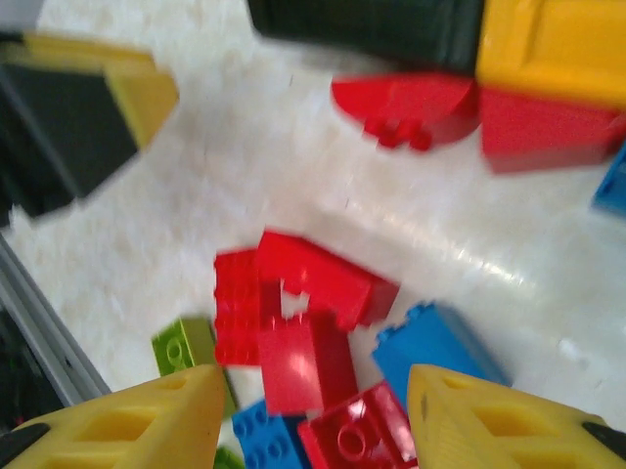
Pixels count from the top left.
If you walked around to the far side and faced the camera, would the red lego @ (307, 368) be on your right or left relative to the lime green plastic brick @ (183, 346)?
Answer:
Left.
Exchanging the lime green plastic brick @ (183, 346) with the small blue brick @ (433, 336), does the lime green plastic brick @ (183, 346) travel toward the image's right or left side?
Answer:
Right.
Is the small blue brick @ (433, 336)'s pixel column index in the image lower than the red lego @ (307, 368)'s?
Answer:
No.
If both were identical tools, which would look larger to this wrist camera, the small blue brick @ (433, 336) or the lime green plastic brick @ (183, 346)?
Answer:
The small blue brick.
